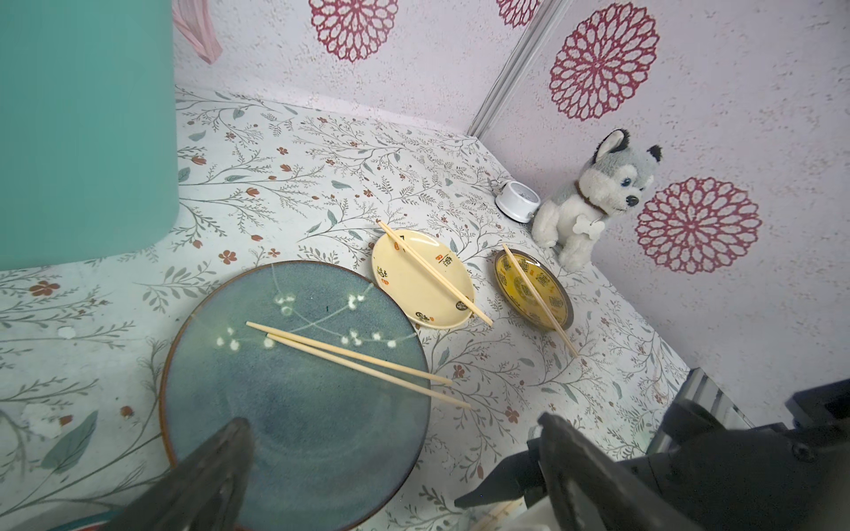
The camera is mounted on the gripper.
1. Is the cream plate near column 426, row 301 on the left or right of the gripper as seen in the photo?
Right, I think.
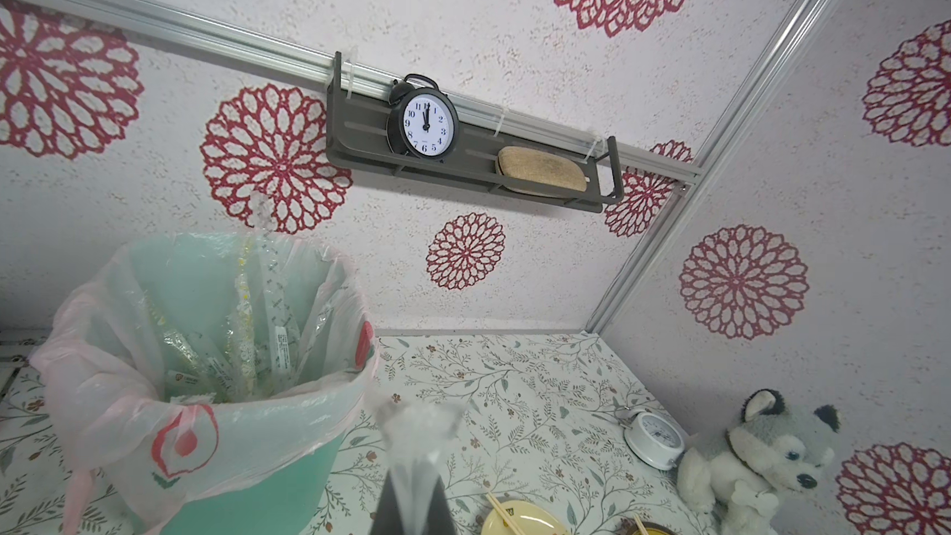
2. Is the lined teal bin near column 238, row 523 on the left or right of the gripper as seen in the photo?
Left, I think.
